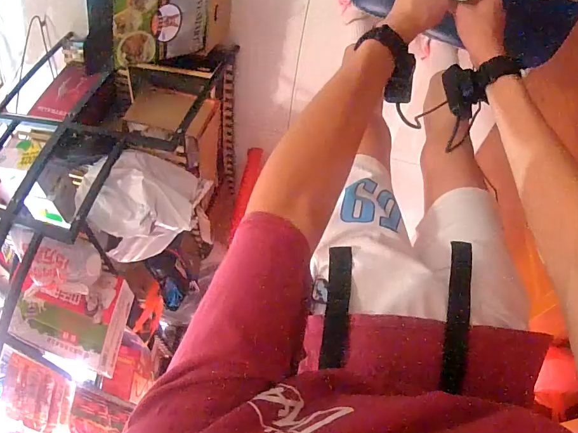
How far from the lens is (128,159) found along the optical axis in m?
0.968

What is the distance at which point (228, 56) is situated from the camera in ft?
3.954

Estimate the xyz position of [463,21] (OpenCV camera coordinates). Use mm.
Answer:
(199, -251, 407)

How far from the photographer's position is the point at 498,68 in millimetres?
389

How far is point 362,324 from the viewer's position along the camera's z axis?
484mm

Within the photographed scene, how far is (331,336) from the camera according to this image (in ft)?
1.609

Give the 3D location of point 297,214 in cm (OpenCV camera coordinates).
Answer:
(0.7, -0.2, 33.0)

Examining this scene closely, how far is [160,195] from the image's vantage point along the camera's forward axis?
3.154 feet

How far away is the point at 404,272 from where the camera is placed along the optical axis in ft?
1.663

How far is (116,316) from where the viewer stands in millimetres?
993

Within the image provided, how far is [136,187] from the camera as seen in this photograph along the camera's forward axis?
37.21 inches

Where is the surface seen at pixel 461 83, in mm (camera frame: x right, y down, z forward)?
(200, -167, 419)
